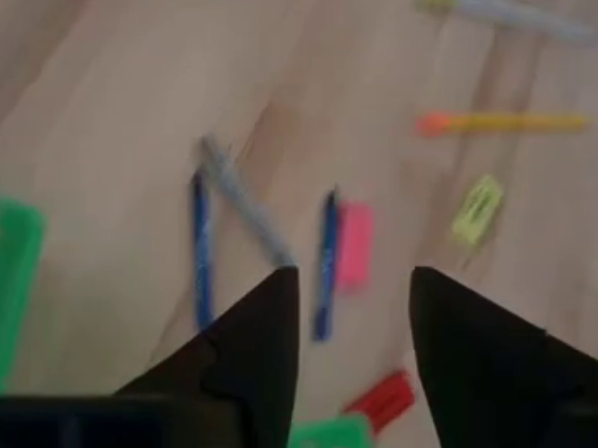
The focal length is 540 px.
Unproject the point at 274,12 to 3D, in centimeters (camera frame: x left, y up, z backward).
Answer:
(1.5, 13.1, -32.9)

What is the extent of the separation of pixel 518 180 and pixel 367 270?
15.0 cm

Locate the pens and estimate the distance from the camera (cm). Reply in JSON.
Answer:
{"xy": [250, 214], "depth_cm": 30.1}

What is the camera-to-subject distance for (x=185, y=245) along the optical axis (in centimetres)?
28.6

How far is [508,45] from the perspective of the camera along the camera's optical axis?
16.21 inches

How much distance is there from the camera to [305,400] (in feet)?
0.986

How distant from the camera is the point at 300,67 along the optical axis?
331 millimetres

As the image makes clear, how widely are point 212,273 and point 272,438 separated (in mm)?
211

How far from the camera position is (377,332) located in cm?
32.6

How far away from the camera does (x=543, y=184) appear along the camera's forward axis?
15.92 inches

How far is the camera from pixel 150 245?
278mm

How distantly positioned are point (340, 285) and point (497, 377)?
0.824 ft

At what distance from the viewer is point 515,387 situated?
0.065 meters

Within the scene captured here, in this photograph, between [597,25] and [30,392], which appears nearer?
[30,392]

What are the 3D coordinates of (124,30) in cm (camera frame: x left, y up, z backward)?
(9.4, 10.4, -28.9)

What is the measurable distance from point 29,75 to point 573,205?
384mm

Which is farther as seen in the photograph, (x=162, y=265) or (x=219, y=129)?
(x=219, y=129)

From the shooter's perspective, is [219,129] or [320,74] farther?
[320,74]
